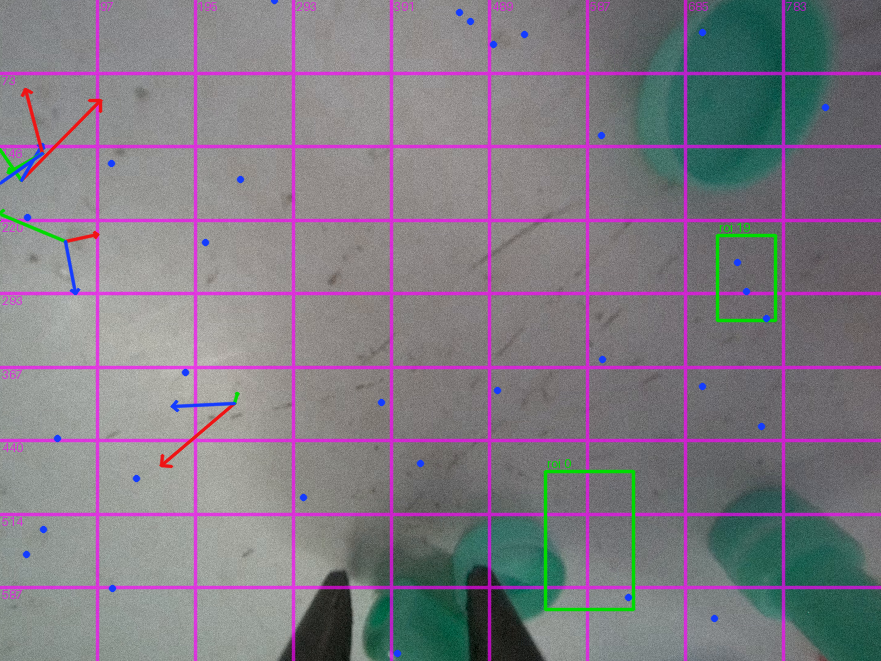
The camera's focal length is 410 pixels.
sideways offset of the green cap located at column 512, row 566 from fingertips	right by 2.6 centimeters
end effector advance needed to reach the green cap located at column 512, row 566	0.7 centimeters
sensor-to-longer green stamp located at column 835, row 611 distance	8.6 centimeters
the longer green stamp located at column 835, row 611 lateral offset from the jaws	right by 8.9 centimeters
